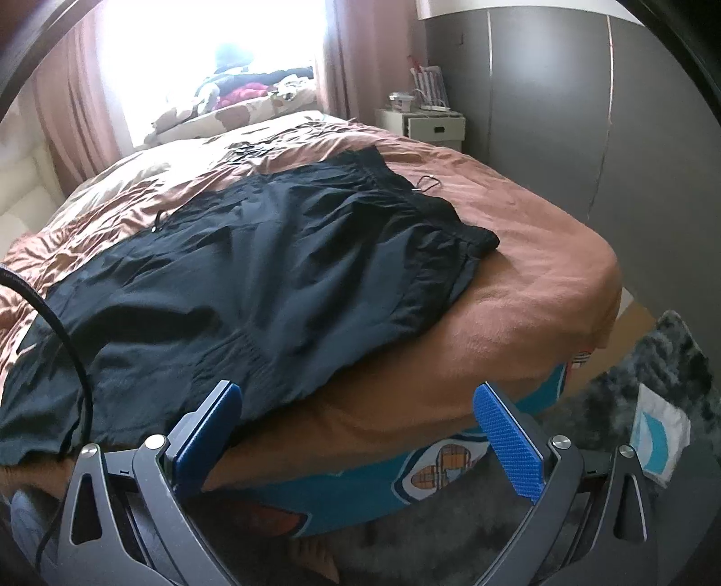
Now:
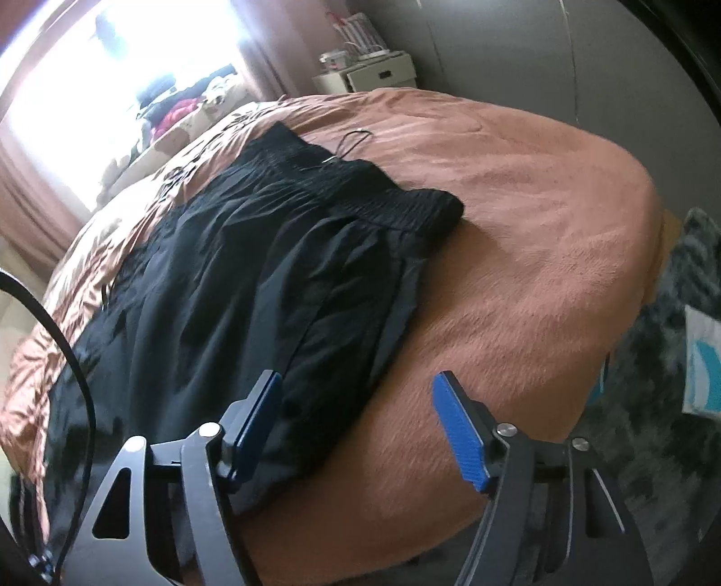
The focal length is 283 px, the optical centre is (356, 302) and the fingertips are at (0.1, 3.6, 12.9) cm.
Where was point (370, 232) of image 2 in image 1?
[450, 239]
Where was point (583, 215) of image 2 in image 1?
[562, 266]
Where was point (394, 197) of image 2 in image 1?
[461, 226]
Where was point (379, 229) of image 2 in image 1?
[455, 238]
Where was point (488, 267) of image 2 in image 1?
[507, 273]
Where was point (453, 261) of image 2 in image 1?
[489, 265]
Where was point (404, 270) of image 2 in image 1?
[467, 260]
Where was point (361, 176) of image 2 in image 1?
[442, 208]
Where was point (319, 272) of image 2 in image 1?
[423, 247]
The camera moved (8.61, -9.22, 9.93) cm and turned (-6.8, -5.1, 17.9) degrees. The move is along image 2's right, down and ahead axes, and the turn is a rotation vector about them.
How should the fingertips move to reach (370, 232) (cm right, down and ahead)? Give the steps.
In image 1: (450, 239)
Lens distortion: too large to triangulate
Depth by eye ≈ 17.6 cm
Right of the camera = (x - centre x) × depth / focal length = (370 - 356) × 17.6 / 283 = 0.9 cm
Down from the camera = (y - centre y) × depth / focal length = (232 - 302) × 17.6 / 283 = -4.4 cm
Offset = (right, down, depth) - fingertips = (0.9, -4.4, 17.6) - (0.1, 3.6, 12.9) = (0.8, -8.0, 4.7) cm
Between the fingers? no
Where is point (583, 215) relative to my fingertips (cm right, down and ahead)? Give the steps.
In image 1: (562, 266)
Lens distortion: too large to triangulate
Depth by eye ≈ 13.7 cm
Right of the camera ≈ 15.3 cm
Down from the camera ≈ -5.8 cm
Offset = (right, down, depth) - fingertips = (15.3, -5.8, 13.7) - (0.1, 3.6, 12.9) = (15.2, -9.4, 0.8) cm
Between the fingers? no
